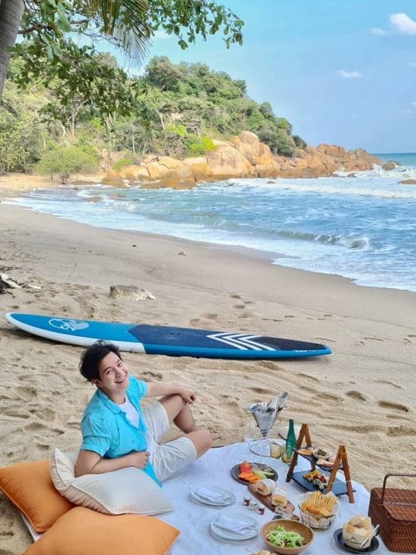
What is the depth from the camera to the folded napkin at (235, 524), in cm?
238.9
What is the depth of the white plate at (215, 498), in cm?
263.1
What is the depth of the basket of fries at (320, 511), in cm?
245.1
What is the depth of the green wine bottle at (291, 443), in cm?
302.7
